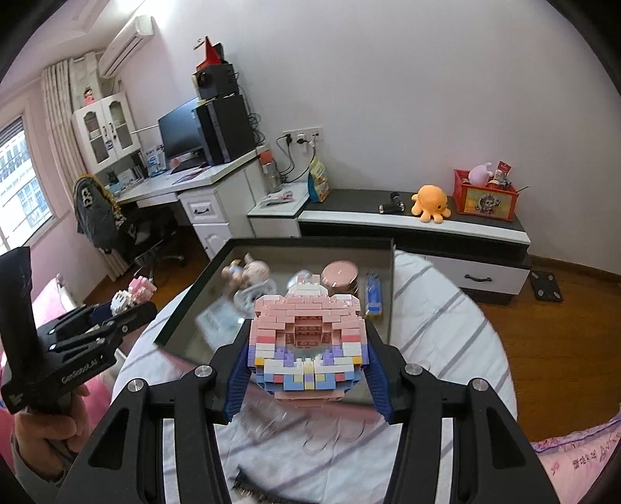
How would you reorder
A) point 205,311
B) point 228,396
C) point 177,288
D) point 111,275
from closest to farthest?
point 228,396, point 205,311, point 177,288, point 111,275

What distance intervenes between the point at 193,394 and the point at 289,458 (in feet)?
0.636

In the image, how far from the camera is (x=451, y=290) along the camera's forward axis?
0.984 ft

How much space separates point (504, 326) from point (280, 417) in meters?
1.230

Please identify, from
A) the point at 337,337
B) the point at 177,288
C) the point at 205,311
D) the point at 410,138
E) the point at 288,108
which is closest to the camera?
the point at 337,337

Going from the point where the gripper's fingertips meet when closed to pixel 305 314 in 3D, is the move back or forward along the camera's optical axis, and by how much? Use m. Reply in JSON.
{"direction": "back", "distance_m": 0.027}

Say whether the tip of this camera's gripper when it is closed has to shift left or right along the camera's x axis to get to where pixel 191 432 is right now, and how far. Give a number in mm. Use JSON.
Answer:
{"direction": "left", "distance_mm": 33}

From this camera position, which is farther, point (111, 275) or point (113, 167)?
point (111, 275)

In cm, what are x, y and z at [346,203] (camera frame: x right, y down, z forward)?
(21.5, -33.0, 122.7)

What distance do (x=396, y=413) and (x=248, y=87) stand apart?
1603mm

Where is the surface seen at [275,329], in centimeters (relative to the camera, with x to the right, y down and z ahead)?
(-1.3, 2.7, 9.8)

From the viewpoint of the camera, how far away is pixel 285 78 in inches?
40.85

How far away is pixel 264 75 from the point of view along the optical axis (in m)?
1.051

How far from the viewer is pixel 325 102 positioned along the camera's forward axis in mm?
1074

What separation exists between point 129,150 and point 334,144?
6.504ft

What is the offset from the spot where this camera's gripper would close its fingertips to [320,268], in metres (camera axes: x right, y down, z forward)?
(0.021, -0.031, 0.259)

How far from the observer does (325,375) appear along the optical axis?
0.285 ft

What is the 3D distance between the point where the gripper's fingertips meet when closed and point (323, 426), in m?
0.151

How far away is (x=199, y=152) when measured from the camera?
146.3cm

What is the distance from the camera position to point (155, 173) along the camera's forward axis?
1.809 m

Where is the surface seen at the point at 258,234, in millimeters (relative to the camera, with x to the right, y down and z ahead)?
(-279, -181, 1376)

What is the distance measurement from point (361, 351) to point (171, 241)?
2049 millimetres

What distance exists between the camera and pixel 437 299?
29.4cm

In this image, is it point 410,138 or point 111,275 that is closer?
point 410,138

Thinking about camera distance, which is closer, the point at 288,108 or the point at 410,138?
the point at 410,138

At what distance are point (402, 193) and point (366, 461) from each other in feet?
4.161

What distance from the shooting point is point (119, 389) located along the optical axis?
0.257m
